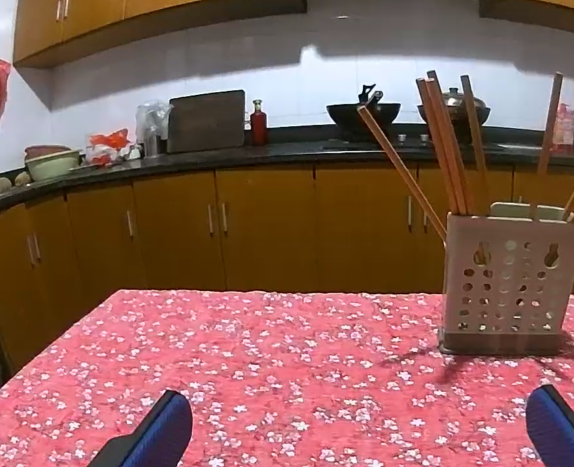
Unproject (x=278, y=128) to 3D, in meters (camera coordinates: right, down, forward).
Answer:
(-0.056, -0.534, 2.017)

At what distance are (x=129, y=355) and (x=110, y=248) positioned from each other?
1.43 m

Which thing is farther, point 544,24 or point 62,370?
point 544,24

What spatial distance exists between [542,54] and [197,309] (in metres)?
2.15

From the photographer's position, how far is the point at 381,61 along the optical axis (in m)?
1.86

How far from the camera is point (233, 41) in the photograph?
195.9cm

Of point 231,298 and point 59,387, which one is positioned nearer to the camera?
point 59,387

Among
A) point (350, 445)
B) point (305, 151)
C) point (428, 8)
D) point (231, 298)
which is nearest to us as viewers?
point (350, 445)

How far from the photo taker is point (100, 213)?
1.66 m

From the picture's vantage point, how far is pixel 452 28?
5.772ft

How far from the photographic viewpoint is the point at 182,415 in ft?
0.36

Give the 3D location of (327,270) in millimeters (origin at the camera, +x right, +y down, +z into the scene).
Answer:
(159, 143, 1562)

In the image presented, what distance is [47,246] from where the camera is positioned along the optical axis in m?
1.54

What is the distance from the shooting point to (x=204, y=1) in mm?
1595

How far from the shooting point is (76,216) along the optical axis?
1684 millimetres

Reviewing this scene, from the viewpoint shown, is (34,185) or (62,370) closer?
(62,370)

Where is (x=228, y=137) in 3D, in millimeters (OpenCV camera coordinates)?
(-307, -492, 2015)

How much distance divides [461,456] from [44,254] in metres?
1.74

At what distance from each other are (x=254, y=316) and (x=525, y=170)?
4.346 ft

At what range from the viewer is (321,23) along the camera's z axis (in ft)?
6.13

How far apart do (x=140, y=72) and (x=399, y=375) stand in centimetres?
223.6

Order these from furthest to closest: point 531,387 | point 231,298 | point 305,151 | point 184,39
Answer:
point 184,39 > point 305,151 > point 231,298 > point 531,387

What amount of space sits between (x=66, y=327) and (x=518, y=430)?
1844 millimetres
